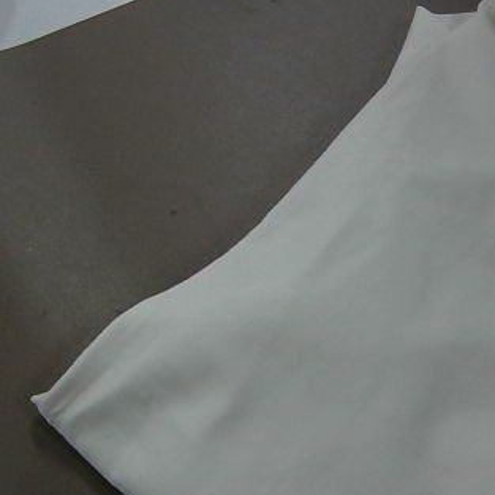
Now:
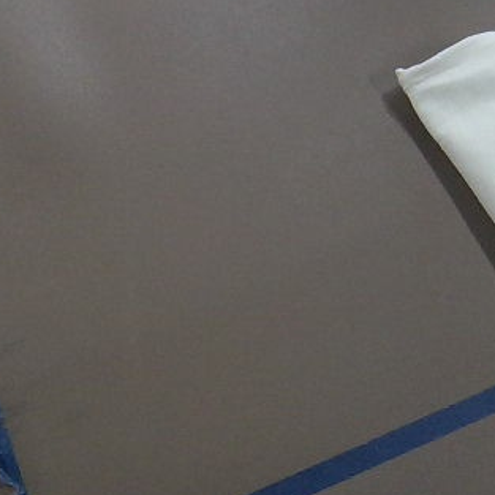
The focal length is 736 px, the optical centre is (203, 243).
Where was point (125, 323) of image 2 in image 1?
out of view
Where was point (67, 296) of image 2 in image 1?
out of view
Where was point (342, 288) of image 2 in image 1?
out of view
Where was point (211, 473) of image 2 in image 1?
out of view
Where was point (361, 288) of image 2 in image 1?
out of view
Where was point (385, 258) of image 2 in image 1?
out of view
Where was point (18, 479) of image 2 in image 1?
out of view
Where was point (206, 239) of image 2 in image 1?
out of view
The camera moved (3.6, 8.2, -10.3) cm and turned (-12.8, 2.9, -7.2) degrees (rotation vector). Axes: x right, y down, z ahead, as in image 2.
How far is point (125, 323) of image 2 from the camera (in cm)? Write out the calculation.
Same point in image 1: out of view, so can't triangulate
Estimated depth ≈ 31.2 cm
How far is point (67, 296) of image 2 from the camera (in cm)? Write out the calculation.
Same point in image 1: out of view, so can't triangulate
Estimated depth ≈ 31.4 cm
